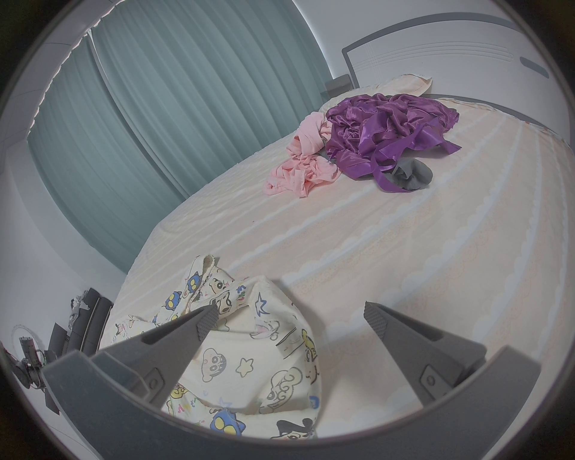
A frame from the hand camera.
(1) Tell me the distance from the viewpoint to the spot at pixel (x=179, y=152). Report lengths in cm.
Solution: 108.1cm.
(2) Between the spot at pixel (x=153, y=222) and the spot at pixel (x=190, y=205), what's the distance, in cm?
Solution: 108.6cm.
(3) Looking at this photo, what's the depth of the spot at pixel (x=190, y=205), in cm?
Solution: 78.6cm.
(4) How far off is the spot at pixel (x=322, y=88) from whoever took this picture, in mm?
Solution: 1152mm.
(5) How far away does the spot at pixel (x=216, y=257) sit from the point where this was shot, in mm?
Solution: 291mm.
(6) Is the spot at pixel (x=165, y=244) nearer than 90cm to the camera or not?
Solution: Yes.
